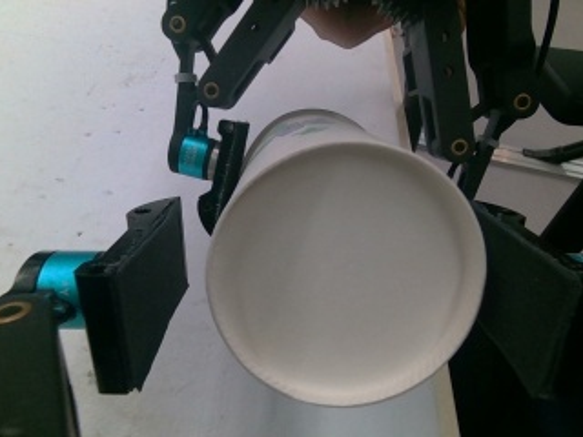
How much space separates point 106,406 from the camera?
0.175 meters

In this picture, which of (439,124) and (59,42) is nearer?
(439,124)

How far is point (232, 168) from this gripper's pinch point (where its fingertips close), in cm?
4.9

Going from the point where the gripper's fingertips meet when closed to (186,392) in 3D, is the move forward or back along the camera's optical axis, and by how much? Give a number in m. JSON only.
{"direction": "forward", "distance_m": 0.069}

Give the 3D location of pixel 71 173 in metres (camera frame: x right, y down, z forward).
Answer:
(-0.139, -0.028, 0.248)

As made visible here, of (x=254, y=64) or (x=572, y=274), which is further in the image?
(x=254, y=64)

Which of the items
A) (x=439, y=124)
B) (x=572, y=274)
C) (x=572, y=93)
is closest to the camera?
(x=572, y=274)

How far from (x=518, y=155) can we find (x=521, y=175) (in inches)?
3.11

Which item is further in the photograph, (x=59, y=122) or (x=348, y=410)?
(x=59, y=122)

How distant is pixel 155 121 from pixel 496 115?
0.750 feet

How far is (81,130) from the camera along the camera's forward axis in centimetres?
27.0

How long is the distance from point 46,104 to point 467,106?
284mm

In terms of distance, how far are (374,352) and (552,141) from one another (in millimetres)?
1518

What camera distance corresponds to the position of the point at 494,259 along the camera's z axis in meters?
0.089

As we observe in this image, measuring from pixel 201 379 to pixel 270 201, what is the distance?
0.144 m

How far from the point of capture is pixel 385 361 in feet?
0.264

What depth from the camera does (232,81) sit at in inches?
5.05

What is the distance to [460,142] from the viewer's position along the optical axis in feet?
0.422

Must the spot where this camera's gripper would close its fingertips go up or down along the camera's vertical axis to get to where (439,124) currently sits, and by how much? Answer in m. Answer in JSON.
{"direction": "up", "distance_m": 0.038}

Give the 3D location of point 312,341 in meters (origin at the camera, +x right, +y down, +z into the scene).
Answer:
(0.004, 0.025, 0.079)

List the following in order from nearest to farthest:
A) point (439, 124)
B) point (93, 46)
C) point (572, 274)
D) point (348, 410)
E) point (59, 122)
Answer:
point (572, 274), point (439, 124), point (348, 410), point (59, 122), point (93, 46)

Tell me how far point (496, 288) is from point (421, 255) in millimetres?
24

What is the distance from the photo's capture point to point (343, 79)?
347 mm

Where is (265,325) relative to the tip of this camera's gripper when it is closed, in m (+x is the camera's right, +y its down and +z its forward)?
(-0.013, 0.014, -0.035)

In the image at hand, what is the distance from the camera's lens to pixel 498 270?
8.8 centimetres

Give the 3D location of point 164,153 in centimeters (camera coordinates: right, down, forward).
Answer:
(-8.6, -4.4, 26.7)

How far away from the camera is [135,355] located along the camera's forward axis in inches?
3.09
